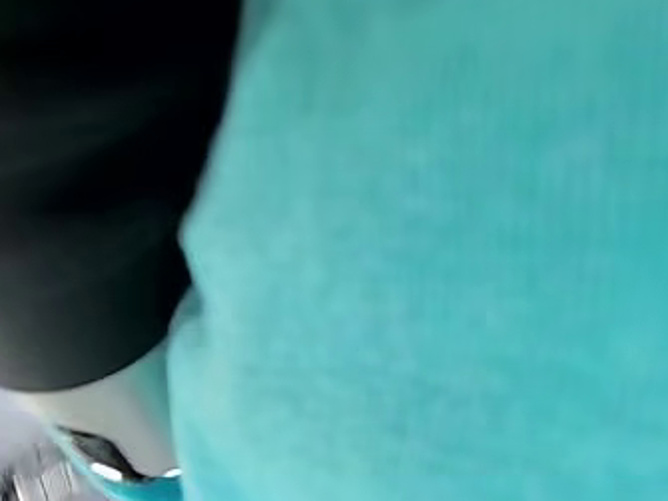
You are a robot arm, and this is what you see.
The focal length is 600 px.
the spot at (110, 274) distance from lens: 8 cm
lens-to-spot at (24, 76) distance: 6 cm
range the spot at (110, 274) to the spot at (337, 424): 4 cm
